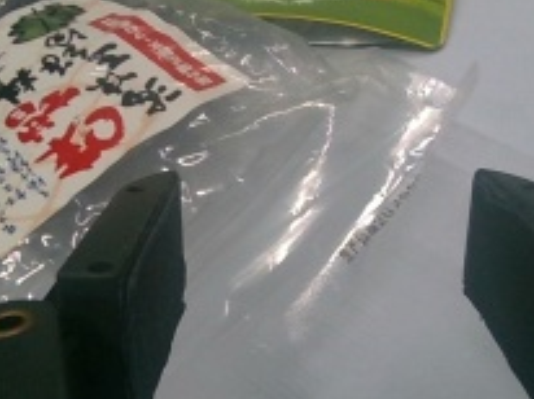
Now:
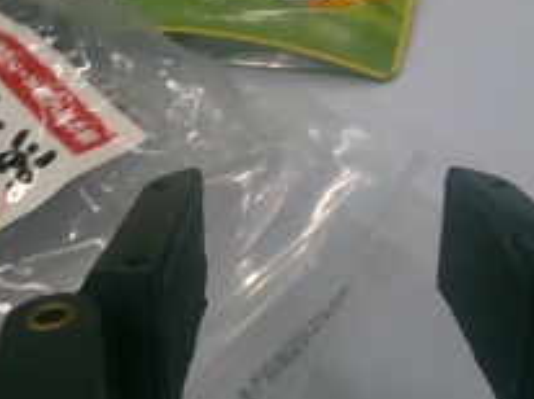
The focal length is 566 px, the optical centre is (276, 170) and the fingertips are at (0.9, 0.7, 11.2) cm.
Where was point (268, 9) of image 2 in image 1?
out of view
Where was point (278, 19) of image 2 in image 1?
[343, 4]
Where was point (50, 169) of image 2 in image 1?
[178, 101]
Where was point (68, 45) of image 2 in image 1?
[179, 21]
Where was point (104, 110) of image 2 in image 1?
[214, 62]
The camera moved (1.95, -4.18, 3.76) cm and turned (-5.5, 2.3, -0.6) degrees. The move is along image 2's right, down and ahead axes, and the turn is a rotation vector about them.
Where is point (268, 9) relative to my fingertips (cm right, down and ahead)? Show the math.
Same point in image 1: out of view, so can't triangulate
Depth by eye ≈ 20.3 cm
Right of the camera = (x - centre x) * depth / focal length = (268 - 276) * 20.3 / 566 = -0.3 cm
Down from the camera = (y - centre y) * depth / focal length = (9 - 170) * 20.3 / 566 = -5.8 cm
From the fingertips = (right, down, depth) - fingertips = (-0.3, -5.8, 20.3) - (0.9, 0.7, 11.2) = (-1.2, -6.5, 9.1) cm
Between the fingers? no
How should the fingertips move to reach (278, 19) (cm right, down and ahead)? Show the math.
Same point in image 1: (343, 4)
Lens distortion: small
Without the rotation = (343, 4) rotated by (5.5, -2.3, 0.6) degrees = (324, -55)
Shift in y = -55 - 19 = -74 px
Pixels from centre = -55 - 170 = -225 px
Depth = (focal length * move down - pixels from centre * move ahead) / shift = (566 * (-4.18) - (-225) * 3.76) / (-74) = (-2365.88 - (-846)) / (-74) = -1519.88 / (-74) = 20.5 cm
Right of the camera = (x - centre x) * depth / focal length = (278 - 276) * 20.5 / 566 = 0.1 cm
Down from the camera = (y - centre y) * depth / focal length = (19 - 170) * 20.5 / 566 = -5.5 cm
From the fingertips = (right, down, depth) - fingertips = (0.1, -5.5, 20.5) - (0.9, 0.7, 11.2) = (-0.8, -6.2, 9.3) cm
Between the fingers? no
